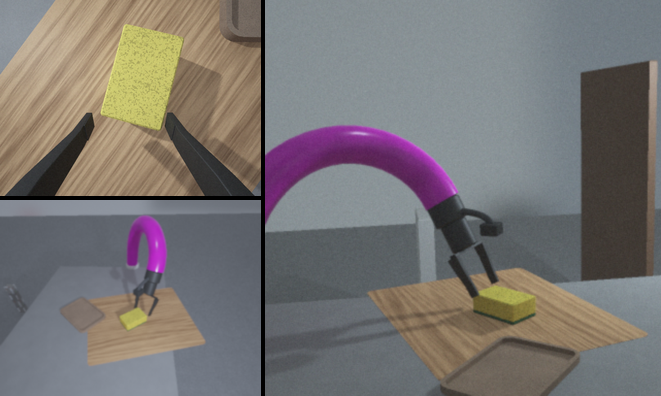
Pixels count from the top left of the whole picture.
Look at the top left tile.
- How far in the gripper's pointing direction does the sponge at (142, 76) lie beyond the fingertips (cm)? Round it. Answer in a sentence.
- To be level with the sponge at (142, 76), the gripper must still advance 2 cm.
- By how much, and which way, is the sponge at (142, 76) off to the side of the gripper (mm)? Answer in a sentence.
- To be in line with the sponge at (142, 76), the fingertips should slide 14 mm to the right.
